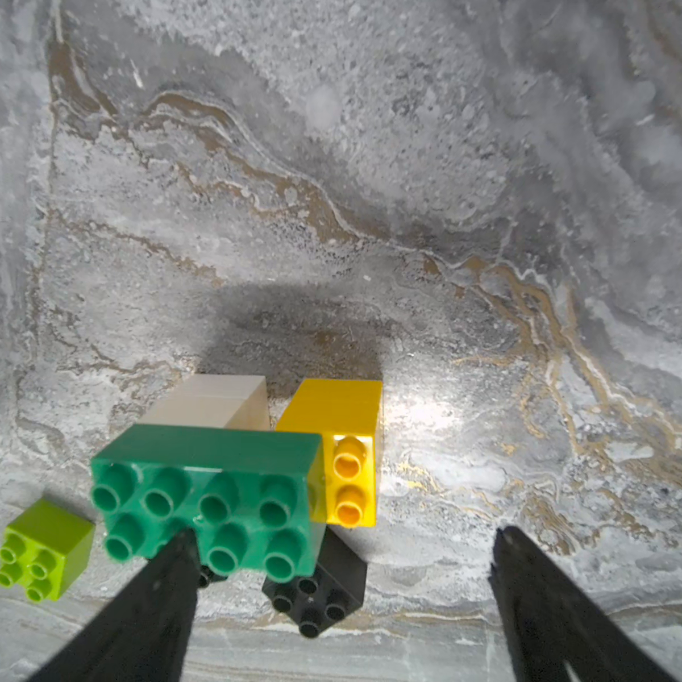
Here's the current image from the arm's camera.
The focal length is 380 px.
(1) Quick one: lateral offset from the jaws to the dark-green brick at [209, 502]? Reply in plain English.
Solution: Laterally, the dark-green brick at [209, 502] lies away from the gripper tips by 4 cm to the left.
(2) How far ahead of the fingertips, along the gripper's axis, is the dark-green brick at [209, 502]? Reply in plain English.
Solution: In the pointing direction, the distance still to close between the jaws and the dark-green brick at [209, 502] is 1 cm.
